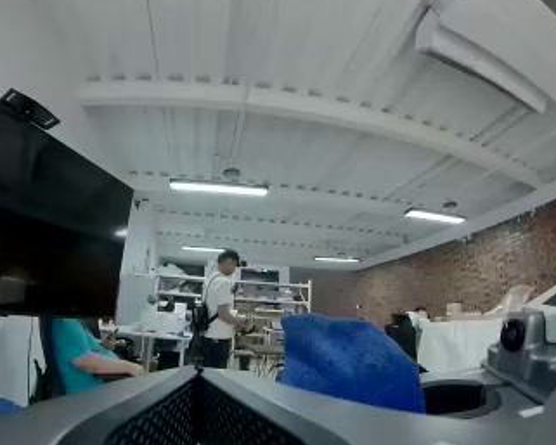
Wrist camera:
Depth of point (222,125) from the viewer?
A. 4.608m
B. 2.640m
B
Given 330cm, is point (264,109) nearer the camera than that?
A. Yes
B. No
A
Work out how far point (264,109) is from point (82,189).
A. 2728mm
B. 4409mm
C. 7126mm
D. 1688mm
D
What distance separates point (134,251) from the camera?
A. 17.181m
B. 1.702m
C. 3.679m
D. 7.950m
C
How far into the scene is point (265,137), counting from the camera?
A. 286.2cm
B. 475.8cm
A
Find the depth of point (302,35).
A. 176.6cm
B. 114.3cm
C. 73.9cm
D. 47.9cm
A
